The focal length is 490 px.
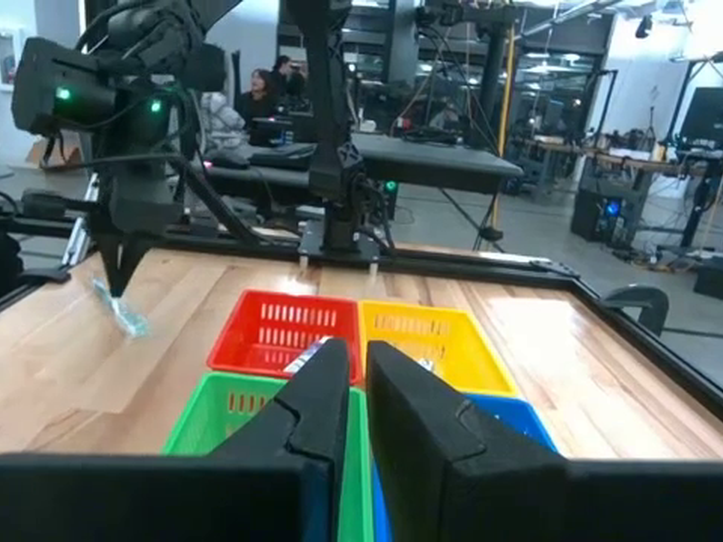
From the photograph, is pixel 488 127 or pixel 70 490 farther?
pixel 488 127

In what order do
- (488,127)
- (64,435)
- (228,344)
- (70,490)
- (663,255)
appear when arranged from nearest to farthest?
(70,490), (64,435), (228,344), (488,127), (663,255)

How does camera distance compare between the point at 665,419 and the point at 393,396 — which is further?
the point at 665,419

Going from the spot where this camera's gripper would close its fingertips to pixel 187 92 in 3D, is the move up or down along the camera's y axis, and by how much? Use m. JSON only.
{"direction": "up", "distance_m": 0.194}

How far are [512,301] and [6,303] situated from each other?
0.635 metres

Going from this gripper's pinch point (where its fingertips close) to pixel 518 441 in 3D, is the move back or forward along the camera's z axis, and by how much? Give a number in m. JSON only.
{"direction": "back", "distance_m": 0.045}

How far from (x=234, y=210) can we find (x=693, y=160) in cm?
406.6

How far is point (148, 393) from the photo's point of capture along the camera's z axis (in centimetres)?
38.8

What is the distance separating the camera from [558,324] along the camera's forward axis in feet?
2.125

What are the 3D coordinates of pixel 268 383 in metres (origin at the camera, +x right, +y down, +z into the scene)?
(-0.064, 0.077, 0.330)

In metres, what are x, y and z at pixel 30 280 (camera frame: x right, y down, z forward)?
(-0.404, 0.012, 0.560)

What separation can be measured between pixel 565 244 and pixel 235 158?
11.882 feet

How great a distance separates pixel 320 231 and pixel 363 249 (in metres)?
0.098

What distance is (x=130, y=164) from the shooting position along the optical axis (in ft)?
1.373

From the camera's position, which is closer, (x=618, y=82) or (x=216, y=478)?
(x=216, y=478)

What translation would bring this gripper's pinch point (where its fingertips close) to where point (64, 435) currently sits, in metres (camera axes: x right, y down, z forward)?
(-0.213, 0.098, 0.218)

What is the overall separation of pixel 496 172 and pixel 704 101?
11.817 ft

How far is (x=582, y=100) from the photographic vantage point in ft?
15.443

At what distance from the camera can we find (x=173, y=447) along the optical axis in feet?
0.847

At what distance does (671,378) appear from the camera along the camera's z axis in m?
0.541

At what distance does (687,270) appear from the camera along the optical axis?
3.873 metres

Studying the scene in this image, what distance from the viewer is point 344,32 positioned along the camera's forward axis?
2.148ft

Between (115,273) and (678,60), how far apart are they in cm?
503.6

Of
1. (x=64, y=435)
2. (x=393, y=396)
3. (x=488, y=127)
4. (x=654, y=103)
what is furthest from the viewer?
(x=654, y=103)

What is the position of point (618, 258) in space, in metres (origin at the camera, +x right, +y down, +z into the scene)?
(2.023, -0.100, 4.035)

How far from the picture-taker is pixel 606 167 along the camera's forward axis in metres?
4.405

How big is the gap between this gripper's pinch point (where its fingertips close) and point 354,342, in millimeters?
311
